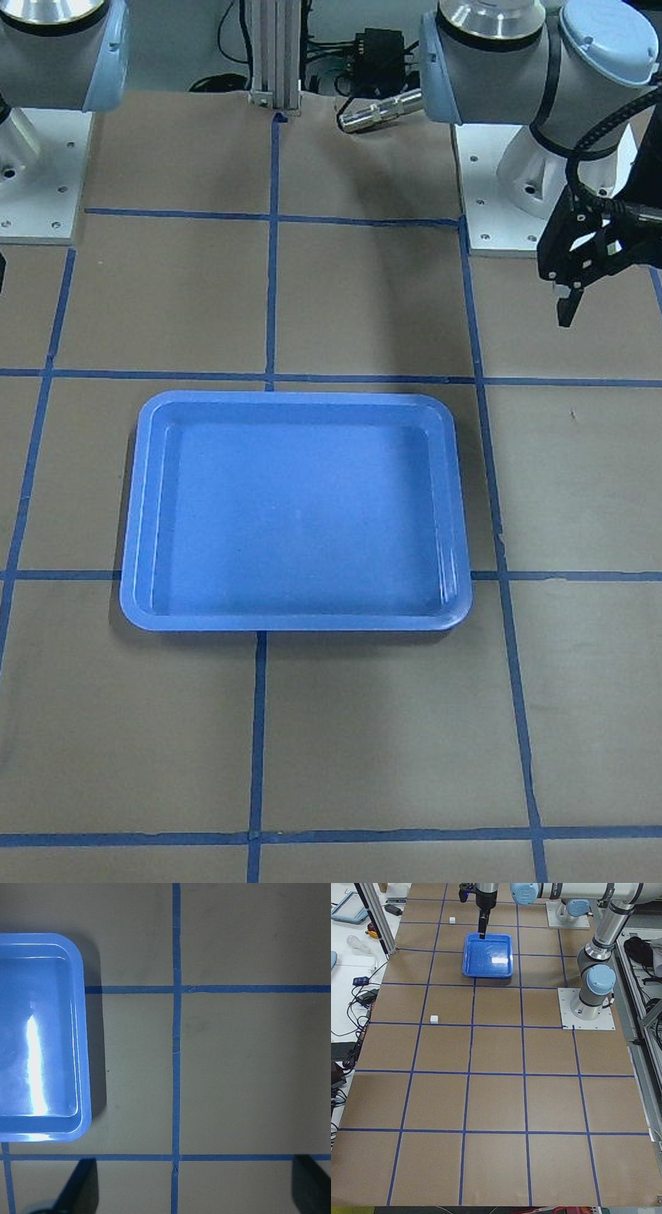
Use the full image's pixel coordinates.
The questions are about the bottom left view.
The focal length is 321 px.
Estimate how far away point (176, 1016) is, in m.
0.425
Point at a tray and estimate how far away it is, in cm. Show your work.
Position in the image: (8, 1035)
Opposite edges: (19, 933), (19, 1141)
Size in the image = 1141 - 933 = 208 px
Actual size ≈ 26.7 cm
Depth = focal length · actual size / size in the image = 321 · 26.7 / 208 = 41.2 cm
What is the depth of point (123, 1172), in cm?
47.3
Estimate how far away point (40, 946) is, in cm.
38.3
